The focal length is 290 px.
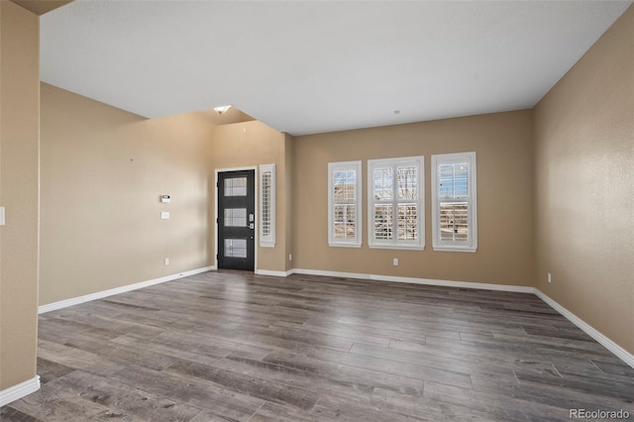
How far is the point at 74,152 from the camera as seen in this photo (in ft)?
13.4

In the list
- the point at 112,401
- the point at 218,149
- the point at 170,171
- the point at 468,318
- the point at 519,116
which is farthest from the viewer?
the point at 218,149

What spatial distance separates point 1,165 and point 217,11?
1911 mm

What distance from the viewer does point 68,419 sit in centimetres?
175

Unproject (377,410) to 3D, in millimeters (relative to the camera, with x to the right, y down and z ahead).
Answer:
(383, 1255, 1816)

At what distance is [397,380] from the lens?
215 cm

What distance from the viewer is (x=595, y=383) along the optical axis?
211cm

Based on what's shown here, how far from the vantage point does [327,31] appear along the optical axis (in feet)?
8.74

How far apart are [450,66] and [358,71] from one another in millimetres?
1047

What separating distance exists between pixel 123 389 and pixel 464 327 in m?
3.21

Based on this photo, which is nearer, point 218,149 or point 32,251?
point 32,251

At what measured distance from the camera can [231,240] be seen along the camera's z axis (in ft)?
21.3

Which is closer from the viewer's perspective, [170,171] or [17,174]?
[17,174]

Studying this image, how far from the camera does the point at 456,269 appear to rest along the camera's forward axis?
501cm

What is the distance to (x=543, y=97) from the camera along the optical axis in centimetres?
420

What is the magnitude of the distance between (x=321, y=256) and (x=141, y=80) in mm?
4171

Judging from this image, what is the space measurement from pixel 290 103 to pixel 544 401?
14.0 feet

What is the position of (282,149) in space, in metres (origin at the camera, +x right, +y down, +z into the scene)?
(-0.70, -1.27, 5.92)

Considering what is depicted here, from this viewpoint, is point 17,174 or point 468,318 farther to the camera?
point 468,318

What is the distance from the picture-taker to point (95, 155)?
4.34m

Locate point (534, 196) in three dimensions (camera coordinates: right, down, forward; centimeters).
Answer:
(343, -23, 456)

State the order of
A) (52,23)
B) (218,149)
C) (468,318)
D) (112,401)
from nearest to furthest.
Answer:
(112,401) < (52,23) < (468,318) < (218,149)

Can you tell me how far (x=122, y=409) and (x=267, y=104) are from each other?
3.92 m
